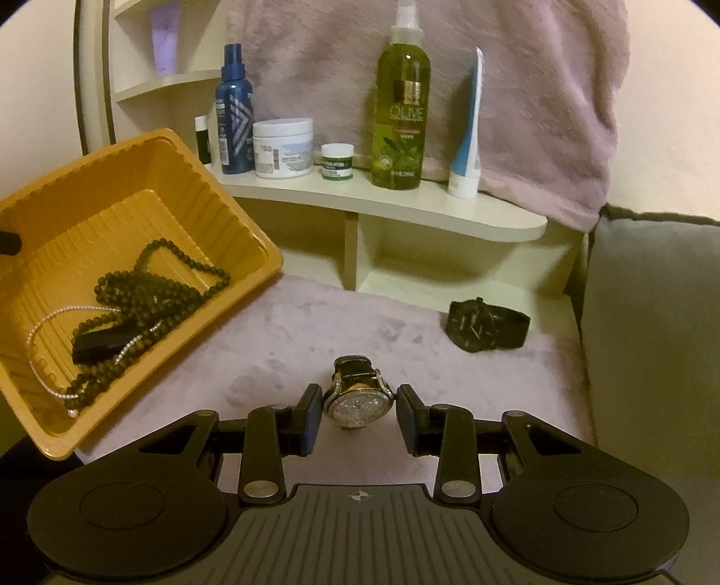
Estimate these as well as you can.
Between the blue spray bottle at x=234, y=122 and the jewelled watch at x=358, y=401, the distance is 31.7 centimeters.
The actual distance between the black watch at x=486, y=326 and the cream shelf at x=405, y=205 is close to 11.4 centimeters.
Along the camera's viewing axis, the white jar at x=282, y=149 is 28.7 centimeters out.
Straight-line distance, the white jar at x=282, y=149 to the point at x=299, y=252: 13.0 centimeters.
